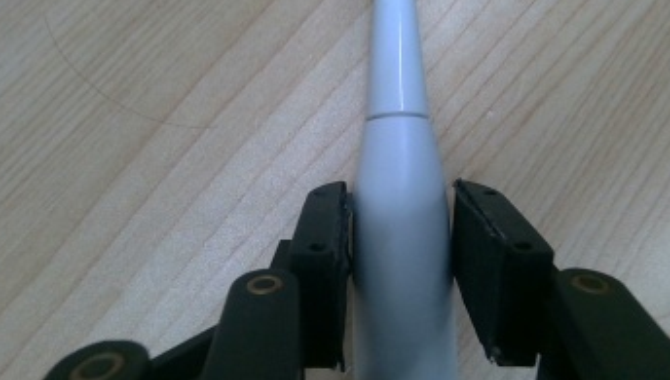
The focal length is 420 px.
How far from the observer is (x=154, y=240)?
0.391ft

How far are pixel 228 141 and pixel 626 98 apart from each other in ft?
0.369

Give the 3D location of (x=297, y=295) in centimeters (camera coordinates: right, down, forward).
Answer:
(-0.6, 1.7, 6.8)

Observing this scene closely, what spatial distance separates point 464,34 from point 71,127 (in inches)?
4.48

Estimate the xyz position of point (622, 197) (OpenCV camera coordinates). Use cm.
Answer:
(8.0, 0.2, 11.3)

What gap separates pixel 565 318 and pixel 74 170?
125 millimetres

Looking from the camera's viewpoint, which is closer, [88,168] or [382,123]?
[382,123]

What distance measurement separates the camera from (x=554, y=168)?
11.5 centimetres

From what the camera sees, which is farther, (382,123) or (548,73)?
(548,73)

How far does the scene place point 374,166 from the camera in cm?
9.1

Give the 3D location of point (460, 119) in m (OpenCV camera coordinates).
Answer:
(0.035, -0.020, 0.117)

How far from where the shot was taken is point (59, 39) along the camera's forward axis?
12.3 cm

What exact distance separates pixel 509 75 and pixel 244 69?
0.075 metres

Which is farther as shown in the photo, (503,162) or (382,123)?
(503,162)

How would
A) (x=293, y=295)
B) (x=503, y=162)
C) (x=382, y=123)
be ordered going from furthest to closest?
(x=503, y=162) > (x=382, y=123) > (x=293, y=295)

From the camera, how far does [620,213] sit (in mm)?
113

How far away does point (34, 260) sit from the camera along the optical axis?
0.121 metres

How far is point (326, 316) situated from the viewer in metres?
0.074

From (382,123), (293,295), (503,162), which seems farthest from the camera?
(503,162)

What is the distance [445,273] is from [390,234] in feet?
0.049

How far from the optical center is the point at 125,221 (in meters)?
0.120

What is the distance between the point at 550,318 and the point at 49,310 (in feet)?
0.414

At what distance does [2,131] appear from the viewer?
123 mm
